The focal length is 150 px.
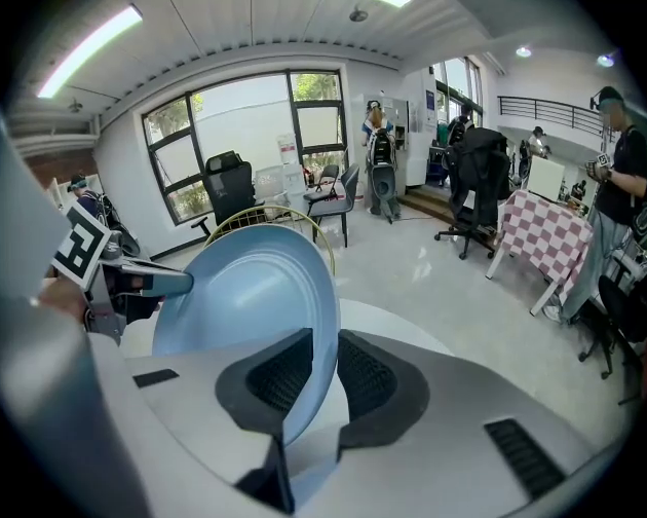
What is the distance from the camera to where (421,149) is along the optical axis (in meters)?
2.05

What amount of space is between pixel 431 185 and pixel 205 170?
3.46 metres

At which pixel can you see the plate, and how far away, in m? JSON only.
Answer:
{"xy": [240, 294], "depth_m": 0.172}

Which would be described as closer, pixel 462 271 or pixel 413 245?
pixel 462 271

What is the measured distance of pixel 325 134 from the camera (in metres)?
2.26

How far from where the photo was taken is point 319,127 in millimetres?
2177

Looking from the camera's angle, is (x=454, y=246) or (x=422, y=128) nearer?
(x=454, y=246)

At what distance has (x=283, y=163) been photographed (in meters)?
1.91

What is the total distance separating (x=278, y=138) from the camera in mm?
1729

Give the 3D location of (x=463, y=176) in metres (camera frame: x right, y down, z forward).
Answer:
(1.109, -0.646, 0.875)

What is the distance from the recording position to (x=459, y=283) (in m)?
0.97

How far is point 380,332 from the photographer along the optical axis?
0.22 m

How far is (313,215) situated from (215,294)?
1.28m

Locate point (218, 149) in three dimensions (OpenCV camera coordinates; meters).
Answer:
(-1.701, -1.733, 1.888)

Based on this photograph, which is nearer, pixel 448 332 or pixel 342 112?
pixel 448 332

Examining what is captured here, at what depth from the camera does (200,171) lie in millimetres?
1959

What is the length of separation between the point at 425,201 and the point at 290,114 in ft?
8.53

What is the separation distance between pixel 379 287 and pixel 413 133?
259.6 cm
